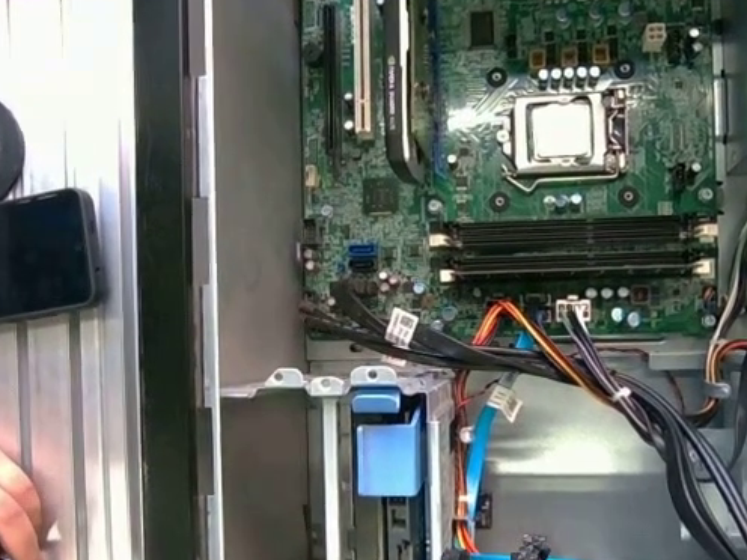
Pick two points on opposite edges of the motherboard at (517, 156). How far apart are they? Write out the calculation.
Actual size ≈ 24.5 cm
Opposite edges: (304, 156), (714, 156)
Apparent size = 714 - 304 = 410 px
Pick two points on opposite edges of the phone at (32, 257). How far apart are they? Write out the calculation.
Actual size ≈ 8.0 cm
Opposite edges: (25, 197), (40, 315)
Apparent size = sqrt((40 - 25)^2 + (315 - 197)^2) = 119 px
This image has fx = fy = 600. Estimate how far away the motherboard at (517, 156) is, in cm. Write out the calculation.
Depth = focal length * actual size / apparent size = 600 * 24.5 / 410 = 35.9 cm
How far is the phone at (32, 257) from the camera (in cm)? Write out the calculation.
Depth = focal length * actual size / apparent size = 600 * 8.0 / 119 = 40.3 cm
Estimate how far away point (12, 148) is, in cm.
40.4
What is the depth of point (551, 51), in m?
0.35
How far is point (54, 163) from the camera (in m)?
0.40
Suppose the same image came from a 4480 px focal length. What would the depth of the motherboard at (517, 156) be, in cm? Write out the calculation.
Depth = focal length * actual size / apparent size = 4480 * 24.5 / 410 = 267.7 cm
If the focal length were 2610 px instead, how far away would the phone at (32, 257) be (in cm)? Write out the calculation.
Depth = focal length * actual size / apparent size = 2610 * 8.0 / 119 = 175.5 cm
